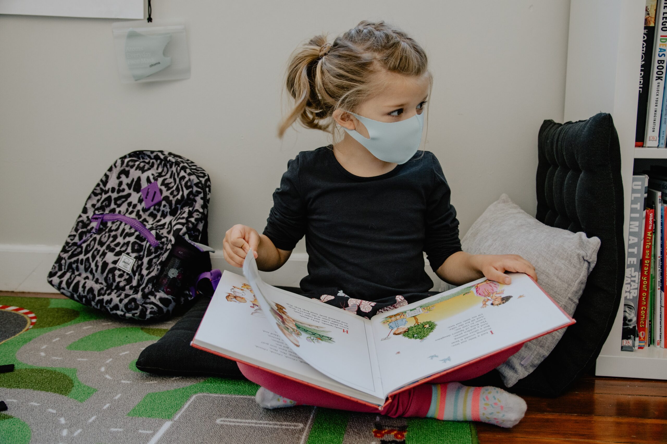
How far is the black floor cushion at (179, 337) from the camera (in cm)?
90.6
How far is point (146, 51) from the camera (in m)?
1.28
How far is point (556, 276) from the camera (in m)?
0.84
